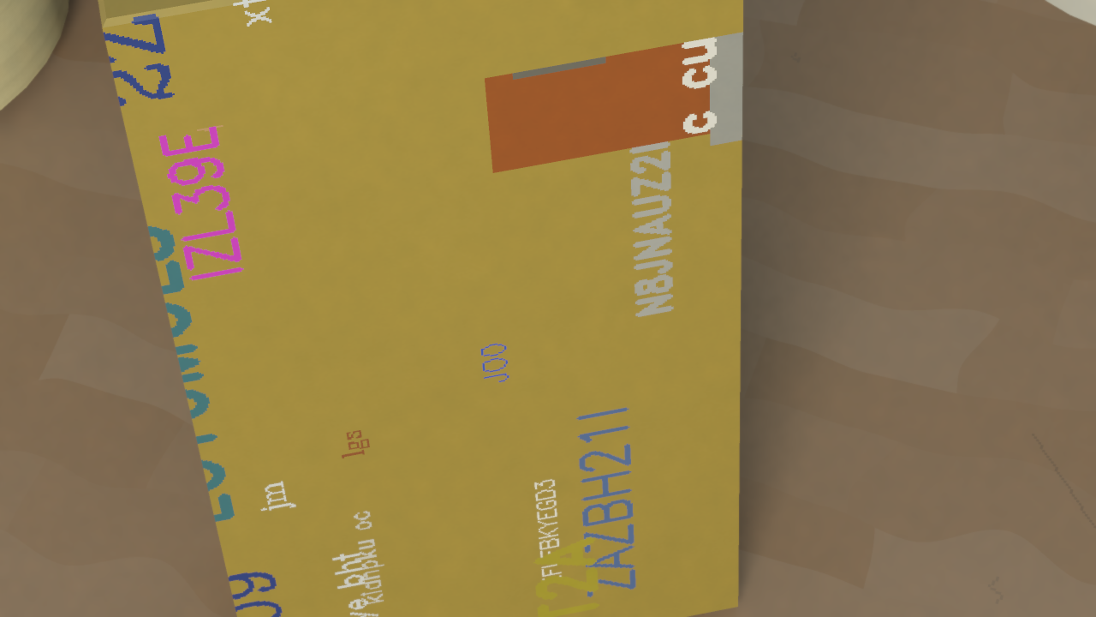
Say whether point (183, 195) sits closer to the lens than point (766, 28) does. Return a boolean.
True

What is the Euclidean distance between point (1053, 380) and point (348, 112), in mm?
~203 millimeters

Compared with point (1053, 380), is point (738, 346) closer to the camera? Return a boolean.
True

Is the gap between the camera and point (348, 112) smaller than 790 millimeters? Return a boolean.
True

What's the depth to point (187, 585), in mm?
~572 millimeters

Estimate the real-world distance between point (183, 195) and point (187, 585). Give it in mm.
~144 millimeters

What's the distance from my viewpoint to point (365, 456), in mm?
~504 millimeters

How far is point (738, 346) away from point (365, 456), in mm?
~64 millimeters

